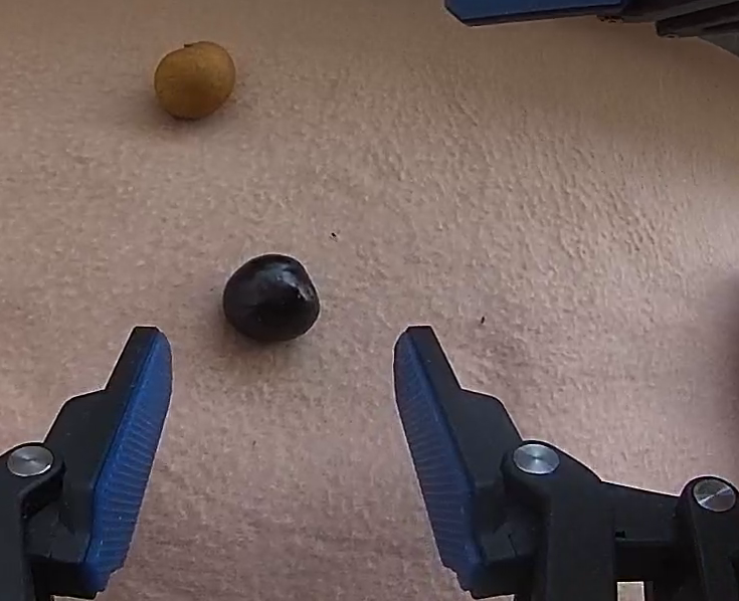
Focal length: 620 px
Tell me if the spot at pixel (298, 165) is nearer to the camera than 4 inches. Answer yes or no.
No.
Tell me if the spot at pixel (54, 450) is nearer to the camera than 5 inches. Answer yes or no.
Yes.
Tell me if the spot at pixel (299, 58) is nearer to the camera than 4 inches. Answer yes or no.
No.
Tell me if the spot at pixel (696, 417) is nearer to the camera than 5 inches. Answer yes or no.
No.
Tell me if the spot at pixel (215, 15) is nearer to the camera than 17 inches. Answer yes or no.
Yes.
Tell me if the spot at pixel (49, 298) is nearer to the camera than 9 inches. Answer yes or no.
Yes.
